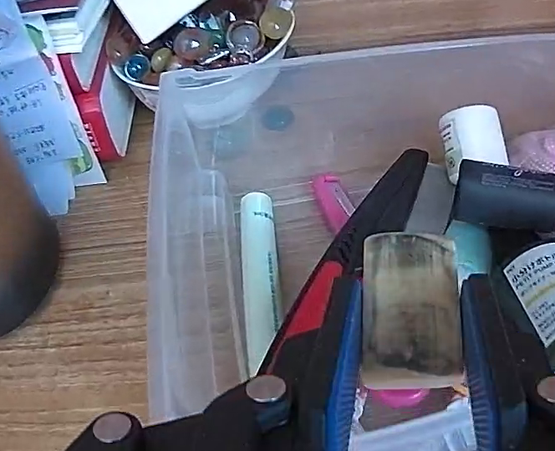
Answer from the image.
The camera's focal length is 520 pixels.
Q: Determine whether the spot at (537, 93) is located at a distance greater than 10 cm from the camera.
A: yes
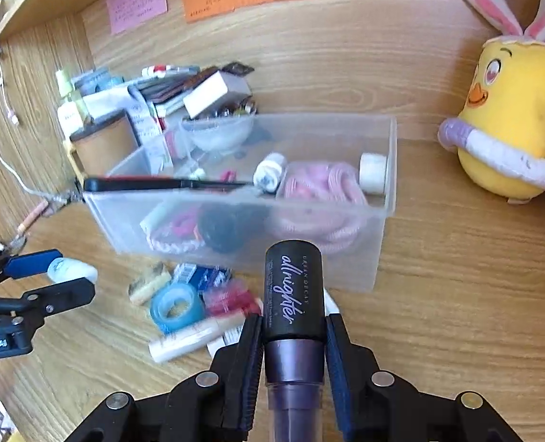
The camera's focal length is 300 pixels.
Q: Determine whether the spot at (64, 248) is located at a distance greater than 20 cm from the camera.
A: yes
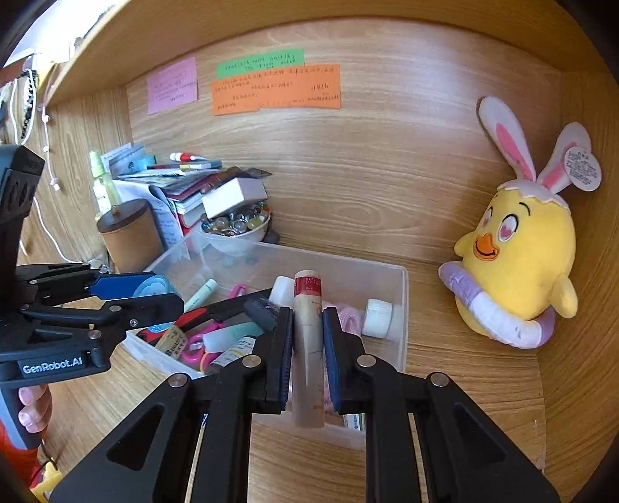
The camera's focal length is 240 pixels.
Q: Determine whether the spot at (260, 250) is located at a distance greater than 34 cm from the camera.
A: no
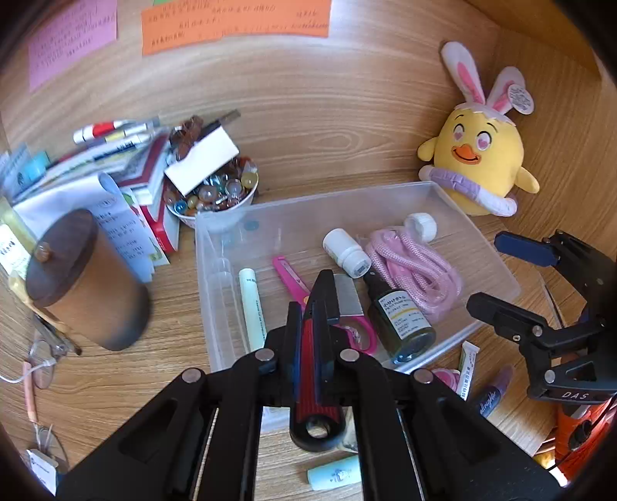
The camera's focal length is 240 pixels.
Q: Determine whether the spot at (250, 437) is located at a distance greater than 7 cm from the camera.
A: no
